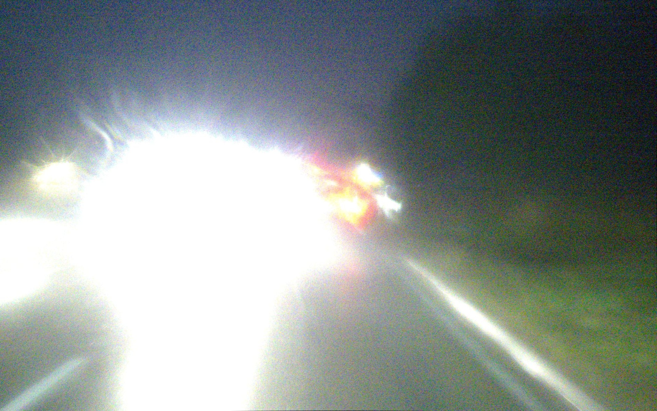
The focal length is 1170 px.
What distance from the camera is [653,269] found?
1590 centimetres

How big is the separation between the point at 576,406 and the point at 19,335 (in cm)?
600

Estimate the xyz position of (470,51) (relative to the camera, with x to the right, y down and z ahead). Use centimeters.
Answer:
(377, -388, 3062)

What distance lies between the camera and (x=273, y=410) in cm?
767

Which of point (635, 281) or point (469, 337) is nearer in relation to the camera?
point (469, 337)

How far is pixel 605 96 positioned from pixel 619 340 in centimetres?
2097

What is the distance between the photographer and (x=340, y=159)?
2721 centimetres

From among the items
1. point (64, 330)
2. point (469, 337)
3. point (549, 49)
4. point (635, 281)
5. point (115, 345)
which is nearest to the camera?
point (115, 345)

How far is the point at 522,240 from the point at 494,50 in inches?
282

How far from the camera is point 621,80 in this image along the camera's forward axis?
29.3m

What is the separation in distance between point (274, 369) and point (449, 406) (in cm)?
195

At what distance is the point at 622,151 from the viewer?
29158 mm

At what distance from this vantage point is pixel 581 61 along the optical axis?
2918 cm

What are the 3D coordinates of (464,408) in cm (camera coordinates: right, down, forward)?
(92, 136, 776)

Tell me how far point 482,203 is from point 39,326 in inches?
999

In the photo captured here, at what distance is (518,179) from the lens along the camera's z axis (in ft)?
102

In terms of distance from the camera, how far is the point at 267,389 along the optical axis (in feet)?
26.9

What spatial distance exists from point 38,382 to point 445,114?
26.7 meters

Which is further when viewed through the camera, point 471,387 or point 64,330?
point 64,330

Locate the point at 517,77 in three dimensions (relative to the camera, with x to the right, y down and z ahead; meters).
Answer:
(4.77, -3.07, 29.27)

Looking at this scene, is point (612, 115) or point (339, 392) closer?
point (339, 392)

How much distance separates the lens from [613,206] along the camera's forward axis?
86.1 ft

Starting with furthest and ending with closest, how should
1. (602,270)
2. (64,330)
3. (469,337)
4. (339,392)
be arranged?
1. (602,270)
2. (64,330)
3. (469,337)
4. (339,392)
